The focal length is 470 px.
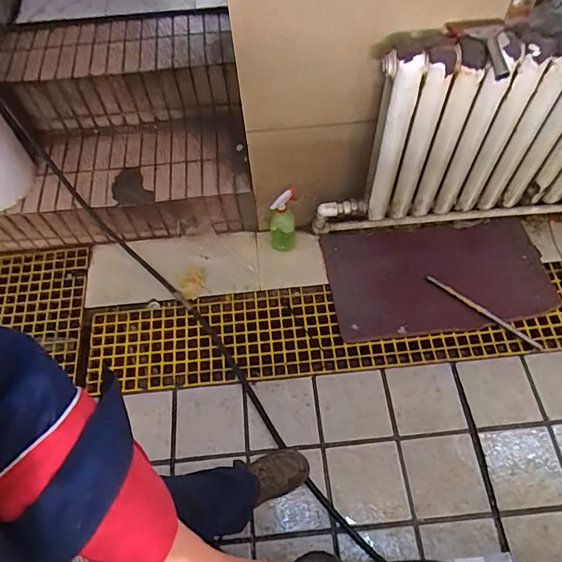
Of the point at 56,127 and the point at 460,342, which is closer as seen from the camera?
the point at 460,342

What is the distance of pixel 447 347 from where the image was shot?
148.3 centimetres

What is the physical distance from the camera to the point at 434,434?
1.349 metres

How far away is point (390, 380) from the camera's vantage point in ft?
4.703

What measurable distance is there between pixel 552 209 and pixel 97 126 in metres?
1.727

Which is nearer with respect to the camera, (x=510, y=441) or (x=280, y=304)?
(x=510, y=441)

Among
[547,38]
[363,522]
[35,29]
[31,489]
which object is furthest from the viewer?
[35,29]

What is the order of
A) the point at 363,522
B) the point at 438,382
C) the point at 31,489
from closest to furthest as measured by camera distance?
the point at 31,489 → the point at 363,522 → the point at 438,382

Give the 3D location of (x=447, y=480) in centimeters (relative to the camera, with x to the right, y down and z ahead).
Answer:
(45.8, 54.8, 128.6)

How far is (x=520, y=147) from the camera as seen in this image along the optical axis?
1279 millimetres

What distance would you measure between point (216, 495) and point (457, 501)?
25.42 inches

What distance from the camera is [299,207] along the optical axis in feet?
5.311

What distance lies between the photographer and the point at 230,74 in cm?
167.9

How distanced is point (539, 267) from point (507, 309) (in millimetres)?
216

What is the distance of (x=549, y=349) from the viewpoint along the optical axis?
1.478 metres

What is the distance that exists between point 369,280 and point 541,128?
2.131 ft

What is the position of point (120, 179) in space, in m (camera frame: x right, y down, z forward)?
(-0.561, -0.354, 1.644)

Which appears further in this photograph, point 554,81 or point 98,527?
point 554,81

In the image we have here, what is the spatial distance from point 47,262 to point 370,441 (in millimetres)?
1332

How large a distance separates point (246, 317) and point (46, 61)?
4.271 ft

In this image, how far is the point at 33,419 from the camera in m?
0.325

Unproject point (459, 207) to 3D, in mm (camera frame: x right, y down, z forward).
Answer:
(565, -234, 1488)

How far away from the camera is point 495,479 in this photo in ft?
4.228
